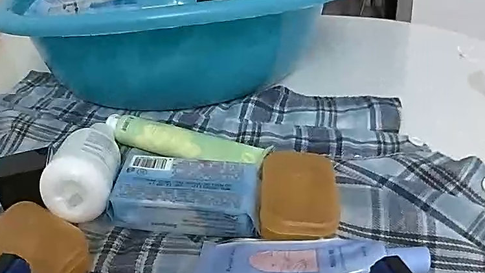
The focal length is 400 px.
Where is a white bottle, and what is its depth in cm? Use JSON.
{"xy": [79, 173], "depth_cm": 19.6}
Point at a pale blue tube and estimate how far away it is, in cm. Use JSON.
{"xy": [303, 264], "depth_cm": 17.0}
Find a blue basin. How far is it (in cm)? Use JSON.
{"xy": [173, 59], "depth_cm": 26.5}
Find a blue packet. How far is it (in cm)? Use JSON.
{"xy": [183, 192], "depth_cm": 20.6}
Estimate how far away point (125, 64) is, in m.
0.270
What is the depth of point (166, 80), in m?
0.282
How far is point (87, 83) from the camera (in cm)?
30.1
